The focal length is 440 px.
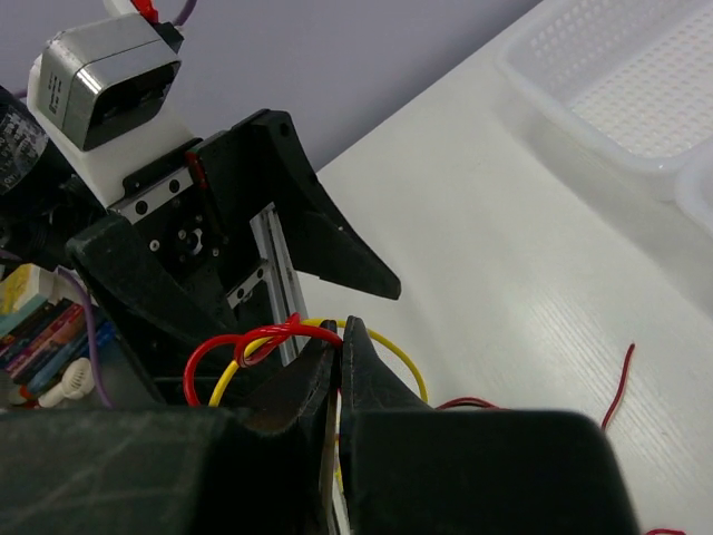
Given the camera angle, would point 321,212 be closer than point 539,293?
Yes

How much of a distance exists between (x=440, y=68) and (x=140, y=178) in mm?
634

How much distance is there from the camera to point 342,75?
68.0 cm

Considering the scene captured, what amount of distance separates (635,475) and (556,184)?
11.45 inches

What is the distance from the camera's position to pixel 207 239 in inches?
9.27

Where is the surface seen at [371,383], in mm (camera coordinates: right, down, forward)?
(3, 23, 89)

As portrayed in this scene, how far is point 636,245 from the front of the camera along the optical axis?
401 mm

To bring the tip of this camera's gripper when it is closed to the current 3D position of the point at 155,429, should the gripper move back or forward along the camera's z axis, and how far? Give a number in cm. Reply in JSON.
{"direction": "back", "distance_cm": 11.6}

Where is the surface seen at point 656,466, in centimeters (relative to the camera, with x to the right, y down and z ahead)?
(21.8, 14.3, 31.8)

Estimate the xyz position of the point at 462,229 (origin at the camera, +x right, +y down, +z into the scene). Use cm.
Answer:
(12.2, -4.9, 51.8)

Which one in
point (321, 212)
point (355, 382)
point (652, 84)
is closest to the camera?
point (355, 382)

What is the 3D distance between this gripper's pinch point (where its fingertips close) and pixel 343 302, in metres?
0.417

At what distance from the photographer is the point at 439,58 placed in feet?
2.295

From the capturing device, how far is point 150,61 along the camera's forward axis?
161mm

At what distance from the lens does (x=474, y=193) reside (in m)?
0.534

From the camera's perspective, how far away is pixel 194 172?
0.696ft

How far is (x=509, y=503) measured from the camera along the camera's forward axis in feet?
0.097

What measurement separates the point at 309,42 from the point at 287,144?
18.85 inches

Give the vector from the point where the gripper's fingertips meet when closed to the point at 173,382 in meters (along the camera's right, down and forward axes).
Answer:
(-0.081, 0.033, 0.054)

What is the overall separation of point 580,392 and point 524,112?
0.356 metres

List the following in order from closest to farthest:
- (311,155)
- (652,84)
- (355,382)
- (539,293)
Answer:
1. (355,382)
2. (539,293)
3. (652,84)
4. (311,155)

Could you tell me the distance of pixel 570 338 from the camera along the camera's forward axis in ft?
1.293

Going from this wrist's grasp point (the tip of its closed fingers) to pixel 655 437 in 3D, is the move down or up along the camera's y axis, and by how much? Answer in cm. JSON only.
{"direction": "down", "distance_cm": 10.6}

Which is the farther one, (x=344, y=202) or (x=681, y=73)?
(x=344, y=202)

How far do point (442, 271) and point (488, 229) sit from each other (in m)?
0.070

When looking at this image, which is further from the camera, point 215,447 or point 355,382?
point 355,382

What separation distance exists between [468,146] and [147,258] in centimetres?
49.0
